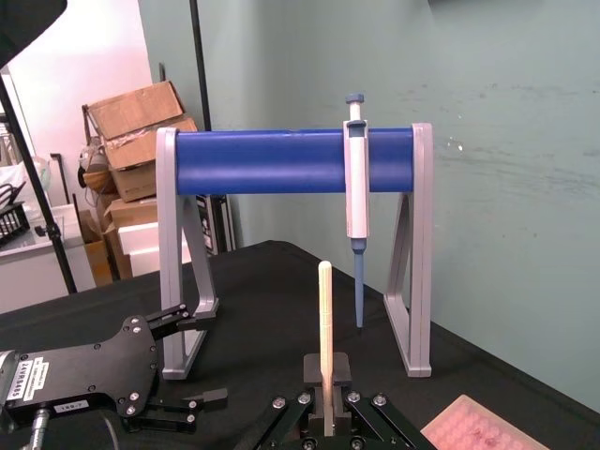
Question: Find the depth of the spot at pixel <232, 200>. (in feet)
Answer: ~5.6 ft

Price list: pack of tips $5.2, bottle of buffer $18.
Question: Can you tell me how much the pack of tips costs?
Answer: $5.2 per pack

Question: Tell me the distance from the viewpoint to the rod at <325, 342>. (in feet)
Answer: ~0.5 ft

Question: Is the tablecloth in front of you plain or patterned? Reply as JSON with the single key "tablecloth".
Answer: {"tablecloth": "plain"}

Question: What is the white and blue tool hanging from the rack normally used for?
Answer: Measuring and transferring small liquid volumes

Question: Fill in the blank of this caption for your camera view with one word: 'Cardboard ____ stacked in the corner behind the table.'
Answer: Boxes

